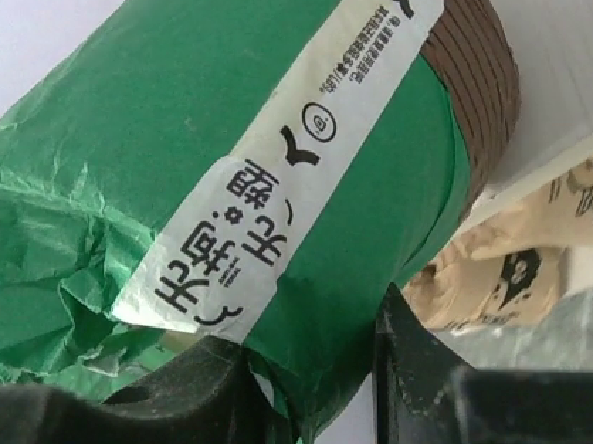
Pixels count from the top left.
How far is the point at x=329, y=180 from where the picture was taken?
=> 101 millimeters
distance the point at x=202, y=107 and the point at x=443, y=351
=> 59 millimeters
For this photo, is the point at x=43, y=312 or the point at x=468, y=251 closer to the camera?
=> The point at x=43, y=312
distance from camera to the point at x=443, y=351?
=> 91 millimeters
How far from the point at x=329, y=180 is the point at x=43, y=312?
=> 56 millimeters
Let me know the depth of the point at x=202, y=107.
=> 99 millimeters
